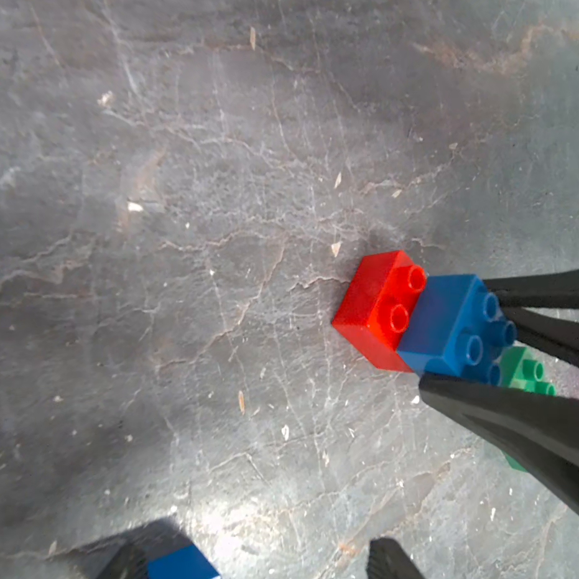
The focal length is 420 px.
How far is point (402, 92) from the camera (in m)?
0.18
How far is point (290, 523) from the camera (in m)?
0.15
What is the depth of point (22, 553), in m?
0.11
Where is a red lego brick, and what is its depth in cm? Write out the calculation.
Location: (384, 291)
Endpoints: (343, 301), (410, 313)
Size in the image = √((410 - 343)² + (313 - 301)²) = 68 px
Real size ≈ 2.4 cm
Distance from the camera = focal length · real size / size in the image = 420 · 2.4 / 68 = 14.8 cm
